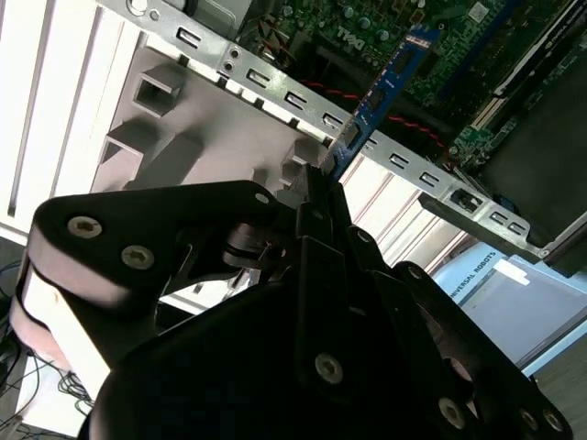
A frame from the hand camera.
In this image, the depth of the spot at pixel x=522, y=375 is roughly 9.7 centimetres.
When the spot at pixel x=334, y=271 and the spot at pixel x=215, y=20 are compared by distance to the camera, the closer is the spot at pixel x=334, y=271.
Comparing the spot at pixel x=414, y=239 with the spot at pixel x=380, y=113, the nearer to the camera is the spot at pixel x=380, y=113.
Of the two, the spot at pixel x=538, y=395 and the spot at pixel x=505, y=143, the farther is the spot at pixel x=505, y=143.
